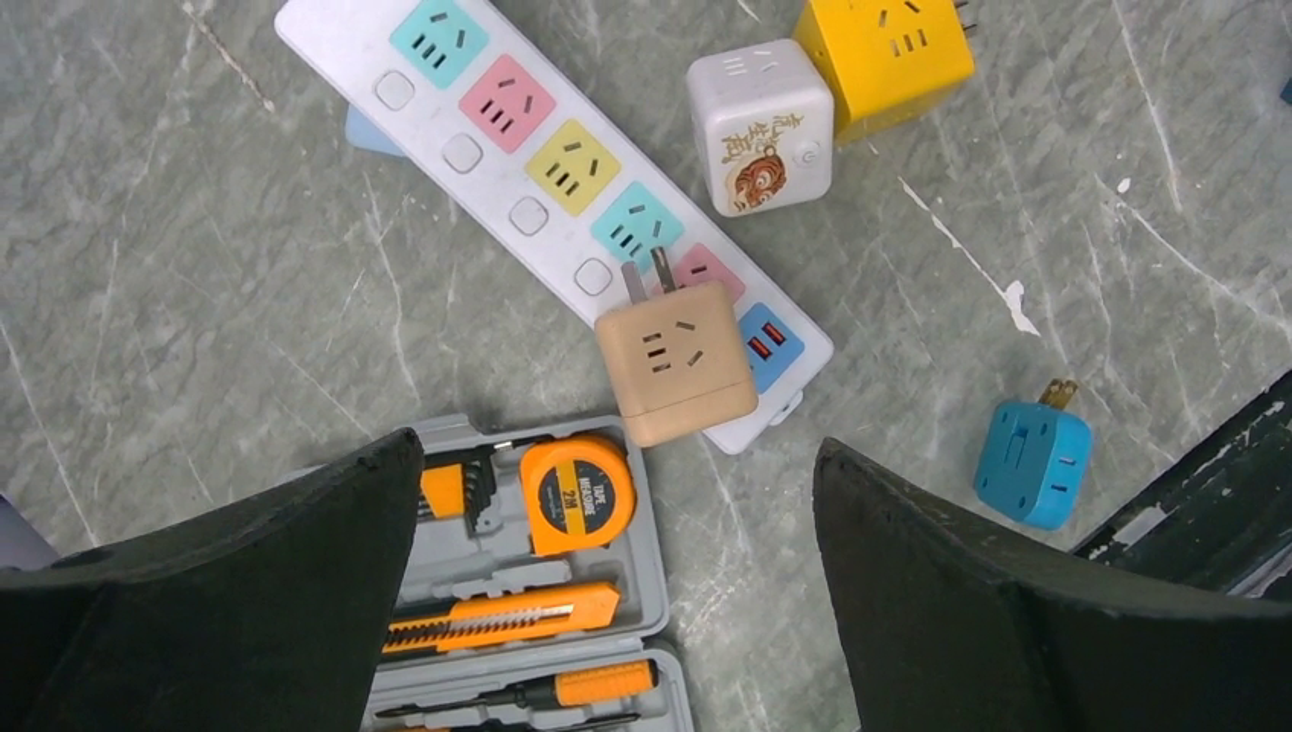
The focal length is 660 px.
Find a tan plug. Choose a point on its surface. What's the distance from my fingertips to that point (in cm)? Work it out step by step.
Where the fingertips would meet: at (617, 447), depth ~ 14.9 cm
Tan plug: at (675, 359), depth ~ 26.7 cm
Forward = object depth - fingertip depth = 26.7 - 14.9 = 11.8 cm
Right of the fingertips ~ 1.9 cm
Down from the fingertips ~ -2.2 cm
Total distance = sqrt(forward**2 + right**2 + down**2) = sqrt(11.8**2 + 1.9**2 + (-2.2)**2) = 12.2 cm
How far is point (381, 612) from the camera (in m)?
0.124
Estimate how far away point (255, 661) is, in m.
0.084
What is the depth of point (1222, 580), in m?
0.356
